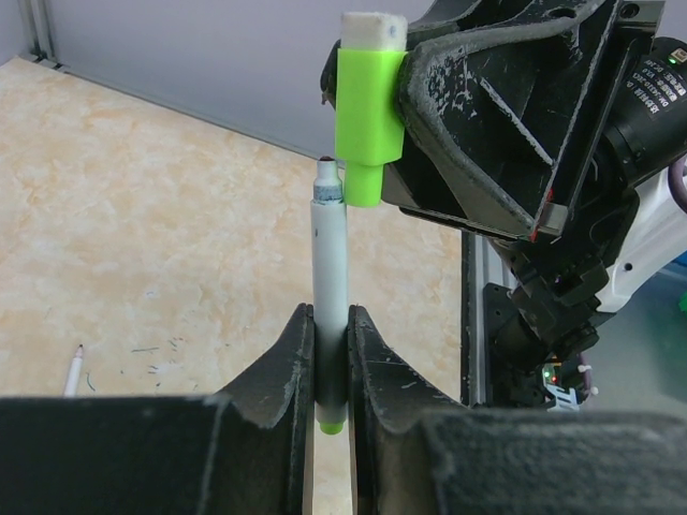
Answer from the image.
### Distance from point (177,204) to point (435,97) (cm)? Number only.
52.3

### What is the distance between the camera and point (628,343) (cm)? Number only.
63.7

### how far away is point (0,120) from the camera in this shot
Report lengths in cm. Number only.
57.6

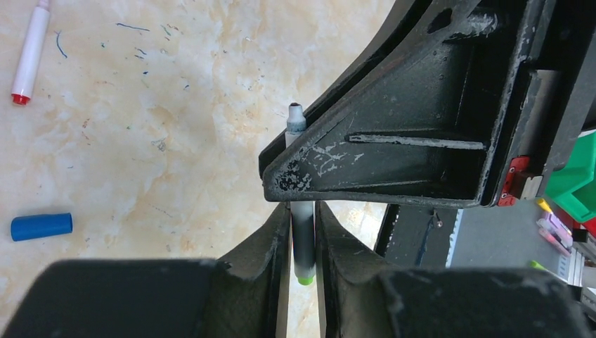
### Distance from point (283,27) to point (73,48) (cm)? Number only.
19.4

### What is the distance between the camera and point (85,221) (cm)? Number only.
22.7

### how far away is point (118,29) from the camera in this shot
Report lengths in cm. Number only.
24.8

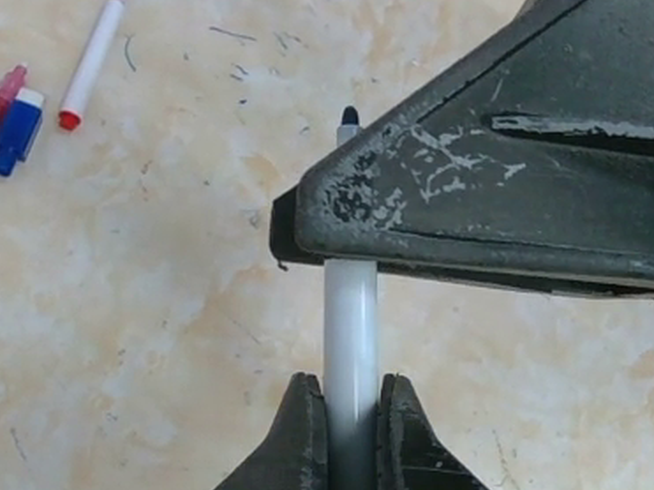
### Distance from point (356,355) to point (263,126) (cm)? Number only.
27.7

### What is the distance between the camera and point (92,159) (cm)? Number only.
35.6

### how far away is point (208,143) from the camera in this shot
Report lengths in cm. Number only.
37.7

